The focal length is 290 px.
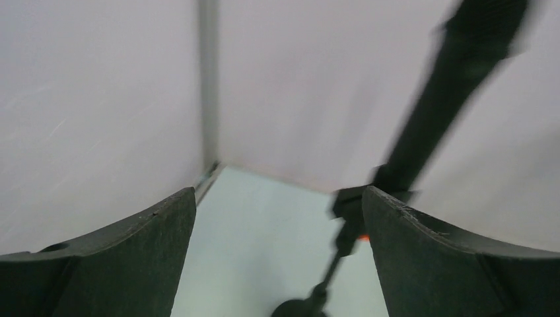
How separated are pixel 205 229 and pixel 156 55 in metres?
0.330

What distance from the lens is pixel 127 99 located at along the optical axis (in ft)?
1.301

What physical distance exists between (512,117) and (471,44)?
43.9cm

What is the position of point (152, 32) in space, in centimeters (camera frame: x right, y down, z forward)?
(-18.7, -18.2, 40.7)

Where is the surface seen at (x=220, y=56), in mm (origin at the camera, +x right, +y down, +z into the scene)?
(-127, -210, 583)

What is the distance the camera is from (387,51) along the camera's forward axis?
19.57 inches

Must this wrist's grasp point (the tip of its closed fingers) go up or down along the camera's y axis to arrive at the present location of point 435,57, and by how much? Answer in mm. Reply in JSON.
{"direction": "up", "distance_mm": 91}

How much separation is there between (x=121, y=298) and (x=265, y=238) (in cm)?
50.2

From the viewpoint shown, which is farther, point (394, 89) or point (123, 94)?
point (394, 89)

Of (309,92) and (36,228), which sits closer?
(36,228)

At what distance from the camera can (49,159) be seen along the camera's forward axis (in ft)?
1.004

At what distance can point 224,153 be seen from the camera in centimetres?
73.8

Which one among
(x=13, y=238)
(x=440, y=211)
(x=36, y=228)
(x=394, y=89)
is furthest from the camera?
(x=440, y=211)

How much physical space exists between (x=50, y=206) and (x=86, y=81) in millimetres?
150

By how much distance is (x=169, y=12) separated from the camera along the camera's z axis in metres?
0.432

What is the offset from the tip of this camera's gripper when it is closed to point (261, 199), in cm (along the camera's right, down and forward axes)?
(-4.4, 7.4, 49.8)

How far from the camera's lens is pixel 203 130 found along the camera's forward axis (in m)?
0.675

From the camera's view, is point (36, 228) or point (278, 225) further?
point (278, 225)

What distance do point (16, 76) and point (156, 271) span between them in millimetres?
269

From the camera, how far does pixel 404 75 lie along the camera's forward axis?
0.513 metres

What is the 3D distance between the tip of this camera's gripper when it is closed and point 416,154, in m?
0.144

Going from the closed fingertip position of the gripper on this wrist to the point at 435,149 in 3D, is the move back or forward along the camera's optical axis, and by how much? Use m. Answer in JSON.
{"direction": "forward", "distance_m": 0.082}

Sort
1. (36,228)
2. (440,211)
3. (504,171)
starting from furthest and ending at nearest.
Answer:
(440,211) → (504,171) → (36,228)

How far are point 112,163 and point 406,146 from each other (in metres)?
0.385

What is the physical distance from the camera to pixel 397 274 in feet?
0.345

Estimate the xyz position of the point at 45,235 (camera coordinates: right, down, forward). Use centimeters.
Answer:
(-27.7, 9.0, 32.9)

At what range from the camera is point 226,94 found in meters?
0.633
